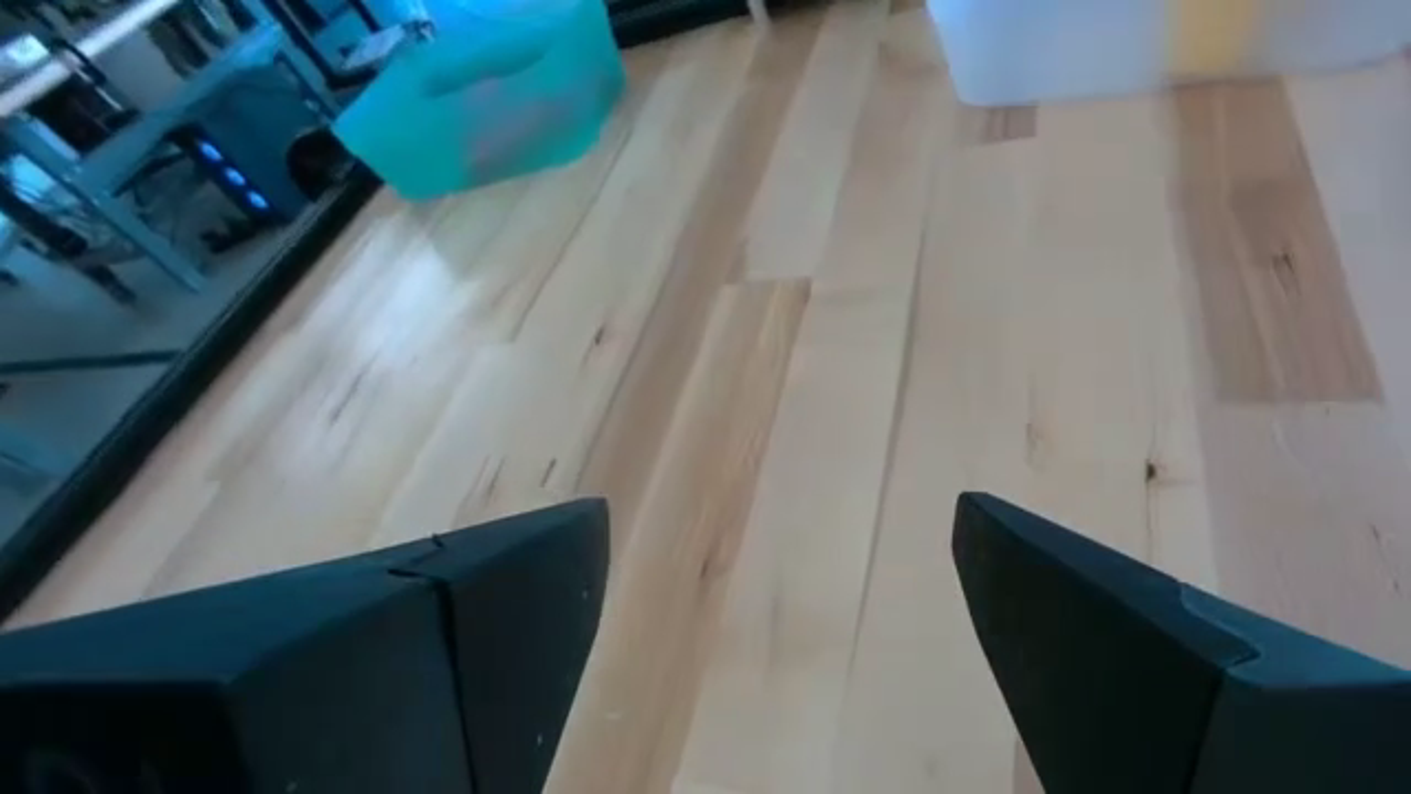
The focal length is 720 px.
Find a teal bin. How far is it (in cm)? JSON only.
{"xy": [488, 106], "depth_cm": 46.2}
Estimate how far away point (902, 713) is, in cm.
19.0
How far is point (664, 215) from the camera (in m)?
0.392
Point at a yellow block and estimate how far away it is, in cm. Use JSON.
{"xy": [1218, 45], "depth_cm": 28.6}
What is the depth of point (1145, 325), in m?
0.238
